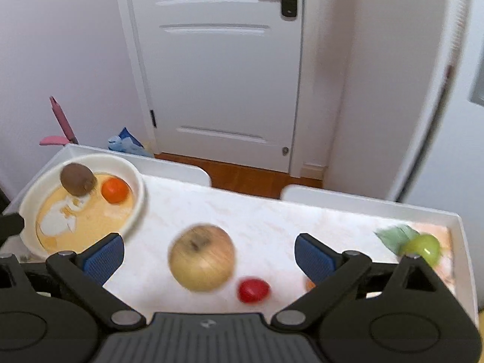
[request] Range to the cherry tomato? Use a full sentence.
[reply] Seen from the camera, the cherry tomato lies at a depth of 0.269 m.
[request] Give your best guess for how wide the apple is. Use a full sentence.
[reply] The span of the apple from edge to edge is 0.070 m.
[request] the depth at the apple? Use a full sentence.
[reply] The camera is separated from the apple by 0.266 m.
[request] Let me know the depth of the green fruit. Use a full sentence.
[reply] The camera sees the green fruit at a depth of 0.247 m.
